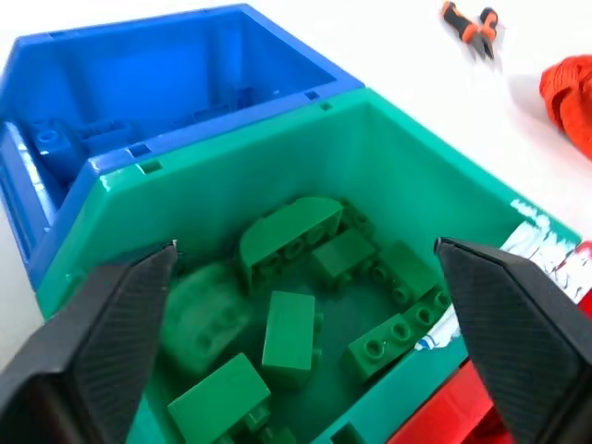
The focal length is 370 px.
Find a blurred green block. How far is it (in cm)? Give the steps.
Position in the image: (202, 310)
Endpoints: (166, 354), (235, 276)
Size in pixels = sqrt((235 - 166)^2 + (354 - 276)^2) = 104 px
Real size ≈ 4.7 cm
Distance from the camera = focal length * real size / size in pixels = 370 * 4.7 / 104 = 16.7 cm
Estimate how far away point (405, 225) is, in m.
0.212
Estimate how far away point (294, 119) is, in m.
0.170
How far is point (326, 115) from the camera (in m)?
0.176
